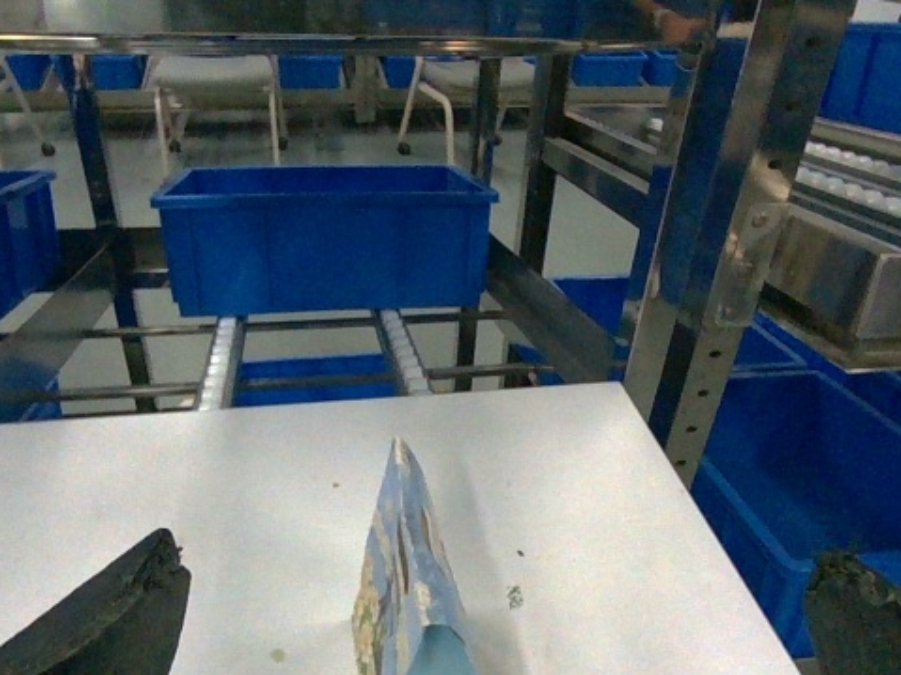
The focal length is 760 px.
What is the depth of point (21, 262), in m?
1.085
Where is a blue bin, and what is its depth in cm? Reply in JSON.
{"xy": [266, 239], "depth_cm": 102.2}
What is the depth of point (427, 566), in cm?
32.7
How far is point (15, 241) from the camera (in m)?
1.064
